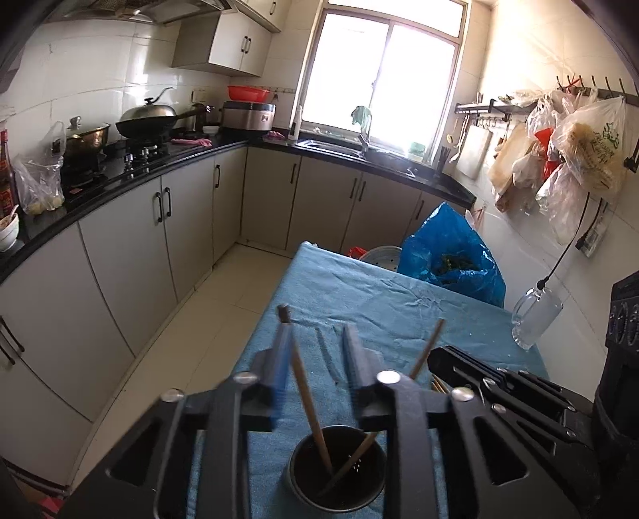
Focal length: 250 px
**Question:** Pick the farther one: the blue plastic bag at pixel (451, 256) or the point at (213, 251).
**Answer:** the point at (213, 251)

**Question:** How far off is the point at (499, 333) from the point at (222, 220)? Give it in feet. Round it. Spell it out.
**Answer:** five feet

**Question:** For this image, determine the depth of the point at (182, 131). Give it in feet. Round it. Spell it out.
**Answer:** four feet

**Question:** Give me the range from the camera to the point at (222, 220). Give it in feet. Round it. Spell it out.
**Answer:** five feet

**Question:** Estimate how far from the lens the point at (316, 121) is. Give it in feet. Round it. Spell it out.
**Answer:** six feet

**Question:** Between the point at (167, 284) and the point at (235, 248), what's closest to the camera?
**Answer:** the point at (167, 284)

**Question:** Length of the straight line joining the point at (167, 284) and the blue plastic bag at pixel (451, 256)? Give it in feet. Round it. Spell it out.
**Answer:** four feet

